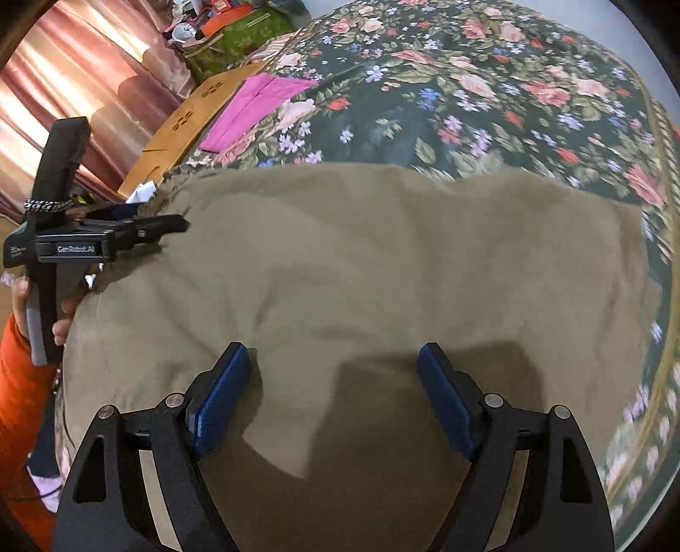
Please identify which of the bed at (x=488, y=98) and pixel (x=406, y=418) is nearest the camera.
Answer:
pixel (x=406, y=418)
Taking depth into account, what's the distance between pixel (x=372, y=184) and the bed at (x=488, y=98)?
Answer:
150 millimeters
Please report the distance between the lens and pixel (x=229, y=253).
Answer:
148 millimeters
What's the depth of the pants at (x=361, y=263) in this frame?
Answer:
126 millimeters
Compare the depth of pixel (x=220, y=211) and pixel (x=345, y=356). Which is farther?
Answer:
pixel (x=220, y=211)
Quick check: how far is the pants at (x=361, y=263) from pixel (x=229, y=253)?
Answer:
79 millimeters
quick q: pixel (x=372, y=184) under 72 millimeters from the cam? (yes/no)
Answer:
no
